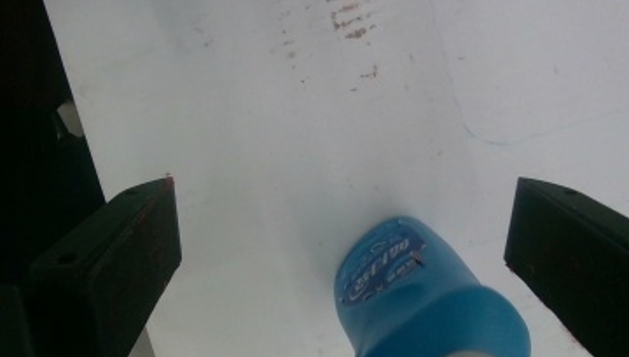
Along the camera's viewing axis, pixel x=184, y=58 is 339 millimeters out.
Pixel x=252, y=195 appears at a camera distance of 345 millimeters.
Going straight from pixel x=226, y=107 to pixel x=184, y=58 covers 59 millimeters.
